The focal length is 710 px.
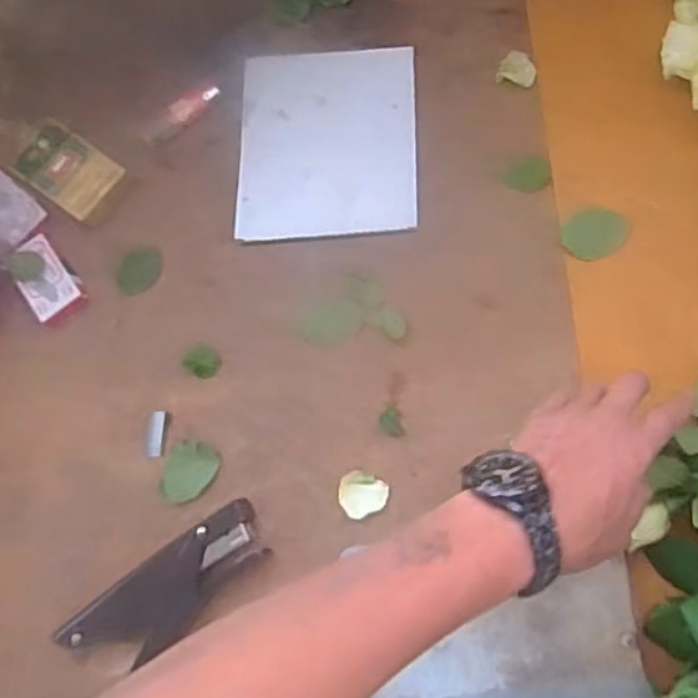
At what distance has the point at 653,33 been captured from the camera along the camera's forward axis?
545mm

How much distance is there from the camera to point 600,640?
1.686ft

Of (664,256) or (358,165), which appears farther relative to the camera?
(358,165)

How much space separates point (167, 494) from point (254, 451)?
0.07 m

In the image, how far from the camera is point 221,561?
60.1 centimetres

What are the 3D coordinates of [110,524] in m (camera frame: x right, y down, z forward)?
(-0.168, 0.123, 0.641)

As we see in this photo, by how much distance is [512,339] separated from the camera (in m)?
0.57

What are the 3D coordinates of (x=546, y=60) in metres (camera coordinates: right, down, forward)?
(0.173, -0.256, 0.578)

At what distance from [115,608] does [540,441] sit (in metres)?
0.35

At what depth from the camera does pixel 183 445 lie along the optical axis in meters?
0.63

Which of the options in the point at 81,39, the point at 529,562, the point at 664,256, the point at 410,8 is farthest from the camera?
the point at 81,39

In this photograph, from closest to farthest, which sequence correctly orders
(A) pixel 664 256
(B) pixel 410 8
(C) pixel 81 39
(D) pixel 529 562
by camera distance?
(D) pixel 529 562, (A) pixel 664 256, (B) pixel 410 8, (C) pixel 81 39

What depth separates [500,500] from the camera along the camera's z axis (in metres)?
0.39

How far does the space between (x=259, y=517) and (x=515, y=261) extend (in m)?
0.28

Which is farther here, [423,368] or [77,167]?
[77,167]

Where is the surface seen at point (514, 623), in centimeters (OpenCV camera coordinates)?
(12.3, 19.0, 53.3)

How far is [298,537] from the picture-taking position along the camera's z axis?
597 mm

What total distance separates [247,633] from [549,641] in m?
0.28

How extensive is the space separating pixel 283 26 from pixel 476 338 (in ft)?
1.13

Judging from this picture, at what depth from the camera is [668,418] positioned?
0.43 meters

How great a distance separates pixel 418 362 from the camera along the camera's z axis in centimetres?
59.1

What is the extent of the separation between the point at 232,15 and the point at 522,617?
1.885 feet

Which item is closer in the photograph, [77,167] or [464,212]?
[464,212]
